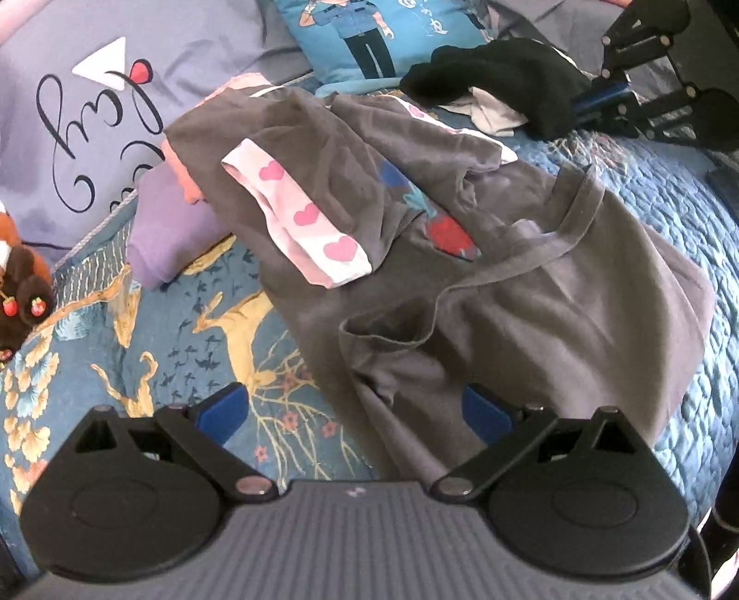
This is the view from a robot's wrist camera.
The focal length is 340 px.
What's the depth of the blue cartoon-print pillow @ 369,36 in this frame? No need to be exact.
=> 43 centimetres, roughly.
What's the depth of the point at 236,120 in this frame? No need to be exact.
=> 29 centimetres, roughly.
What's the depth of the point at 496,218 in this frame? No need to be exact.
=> 24 centimetres, roughly.
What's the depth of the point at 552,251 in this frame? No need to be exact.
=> 22 centimetres, roughly.
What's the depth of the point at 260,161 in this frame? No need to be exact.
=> 28 centimetres, roughly.
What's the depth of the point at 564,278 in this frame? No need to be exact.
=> 21 centimetres, roughly.
